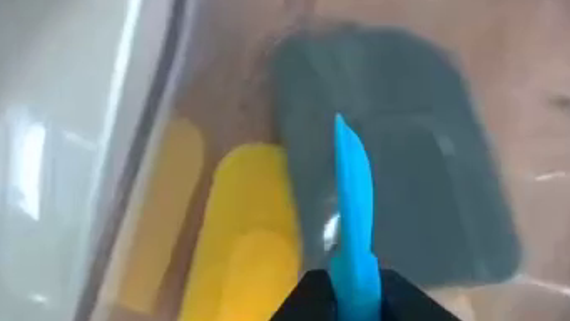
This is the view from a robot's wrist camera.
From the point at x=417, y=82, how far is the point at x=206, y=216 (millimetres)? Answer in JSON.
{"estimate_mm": 76}
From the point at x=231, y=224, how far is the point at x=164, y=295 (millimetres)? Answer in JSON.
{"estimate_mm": 31}
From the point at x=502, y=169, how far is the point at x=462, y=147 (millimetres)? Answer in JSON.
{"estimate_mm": 37}
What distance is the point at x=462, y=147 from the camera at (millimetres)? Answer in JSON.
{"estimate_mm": 156}
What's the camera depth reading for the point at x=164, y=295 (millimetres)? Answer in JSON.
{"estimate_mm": 169}
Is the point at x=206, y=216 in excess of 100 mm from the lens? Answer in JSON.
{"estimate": true}
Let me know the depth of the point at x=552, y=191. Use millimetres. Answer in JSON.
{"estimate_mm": 185}
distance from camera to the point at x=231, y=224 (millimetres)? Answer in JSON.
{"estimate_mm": 165}
